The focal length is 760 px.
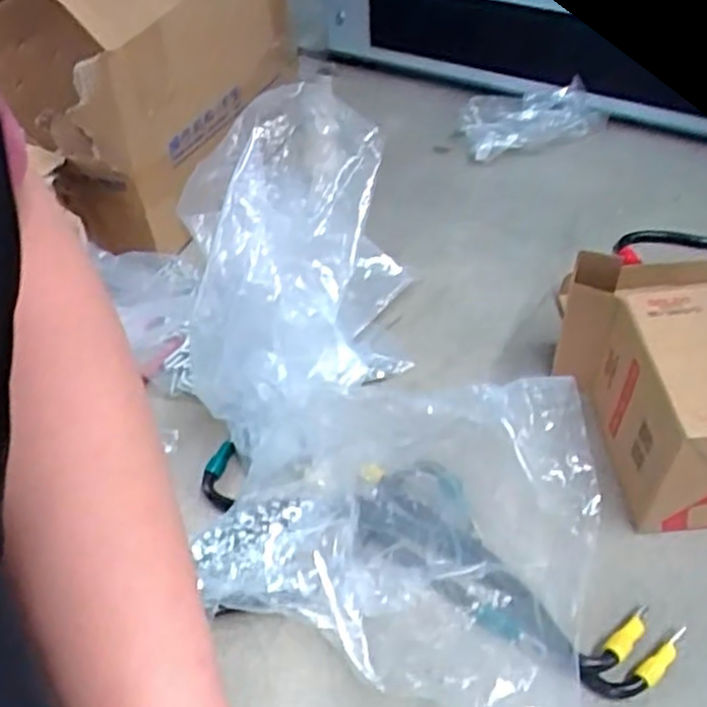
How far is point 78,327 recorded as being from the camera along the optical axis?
296 mm

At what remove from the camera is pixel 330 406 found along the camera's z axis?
1.645ft

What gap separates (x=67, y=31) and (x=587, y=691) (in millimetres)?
579

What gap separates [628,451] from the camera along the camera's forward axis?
516mm

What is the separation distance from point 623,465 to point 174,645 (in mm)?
359

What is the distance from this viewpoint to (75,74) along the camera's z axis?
574 millimetres

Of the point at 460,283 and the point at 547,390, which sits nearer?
the point at 547,390

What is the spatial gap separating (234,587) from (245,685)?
5.9 cm

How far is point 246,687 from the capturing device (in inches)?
18.45

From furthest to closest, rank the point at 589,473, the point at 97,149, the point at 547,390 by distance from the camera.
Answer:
the point at 97,149, the point at 547,390, the point at 589,473

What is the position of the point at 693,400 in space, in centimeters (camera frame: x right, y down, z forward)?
(20.0, 2.8, 44.6)

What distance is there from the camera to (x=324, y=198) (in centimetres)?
51.5

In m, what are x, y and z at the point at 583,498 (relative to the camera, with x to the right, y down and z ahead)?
(0.105, 0.066, 0.346)

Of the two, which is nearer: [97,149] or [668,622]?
[668,622]

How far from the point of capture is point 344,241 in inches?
20.09

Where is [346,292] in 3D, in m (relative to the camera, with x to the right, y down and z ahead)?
(-0.006, -0.051, 0.631)

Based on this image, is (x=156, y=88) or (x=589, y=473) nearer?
(x=589, y=473)

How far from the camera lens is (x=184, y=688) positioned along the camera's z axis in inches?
11.03

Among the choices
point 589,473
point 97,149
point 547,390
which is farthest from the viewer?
point 97,149

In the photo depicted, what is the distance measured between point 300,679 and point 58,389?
0.887 feet

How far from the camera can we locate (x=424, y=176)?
783 mm

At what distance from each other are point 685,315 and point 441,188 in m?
0.322

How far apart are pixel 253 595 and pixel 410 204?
1.421 feet
